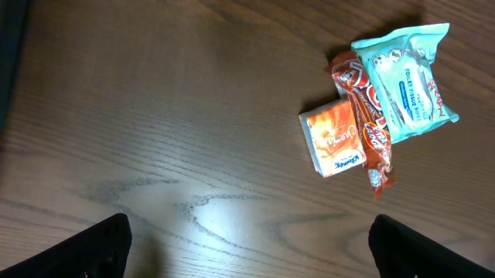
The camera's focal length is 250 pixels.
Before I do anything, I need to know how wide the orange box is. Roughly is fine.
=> 0.05 metres.
